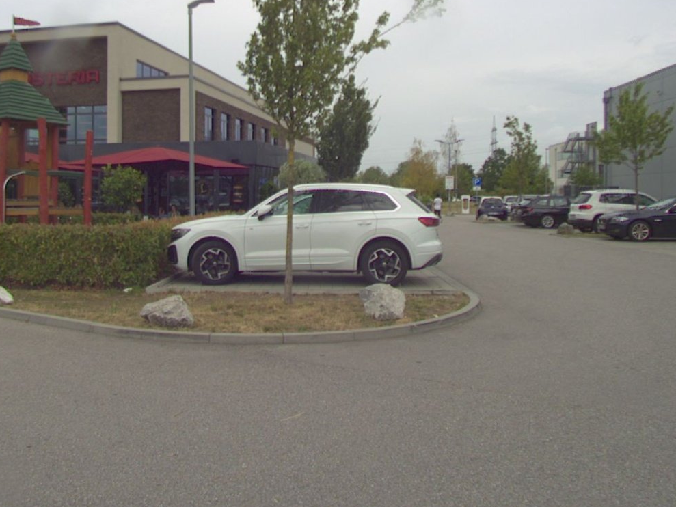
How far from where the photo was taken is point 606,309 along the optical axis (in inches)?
374

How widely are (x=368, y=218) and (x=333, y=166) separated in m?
15.1

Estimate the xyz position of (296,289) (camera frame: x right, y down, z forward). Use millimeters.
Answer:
(-659, 536, 10630)

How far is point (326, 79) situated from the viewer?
881 centimetres

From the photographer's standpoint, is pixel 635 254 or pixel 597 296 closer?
pixel 597 296

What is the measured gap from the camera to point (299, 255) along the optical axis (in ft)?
37.5

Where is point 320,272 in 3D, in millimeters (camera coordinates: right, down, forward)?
(-324, 295, 11563)

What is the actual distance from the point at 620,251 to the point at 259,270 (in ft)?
37.4

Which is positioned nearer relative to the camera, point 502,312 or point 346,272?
point 502,312

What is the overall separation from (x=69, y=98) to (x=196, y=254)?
916 inches

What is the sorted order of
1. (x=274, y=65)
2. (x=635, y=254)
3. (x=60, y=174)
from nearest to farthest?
(x=274, y=65) → (x=60, y=174) → (x=635, y=254)

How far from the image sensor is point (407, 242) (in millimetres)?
11350

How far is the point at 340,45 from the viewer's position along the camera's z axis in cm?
894

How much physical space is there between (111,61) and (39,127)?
1621 cm

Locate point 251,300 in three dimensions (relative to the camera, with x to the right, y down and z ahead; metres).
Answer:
(-1.26, 0.67, 9.92)

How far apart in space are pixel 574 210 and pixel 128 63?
20504 mm

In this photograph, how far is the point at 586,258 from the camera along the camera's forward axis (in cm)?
1716

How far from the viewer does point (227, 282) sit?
37.8ft

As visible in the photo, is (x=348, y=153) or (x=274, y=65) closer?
(x=274, y=65)

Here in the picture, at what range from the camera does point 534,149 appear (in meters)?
39.5

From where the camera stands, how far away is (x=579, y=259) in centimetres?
1671

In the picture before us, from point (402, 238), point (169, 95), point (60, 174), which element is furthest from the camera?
point (169, 95)

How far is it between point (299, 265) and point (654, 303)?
5111 mm
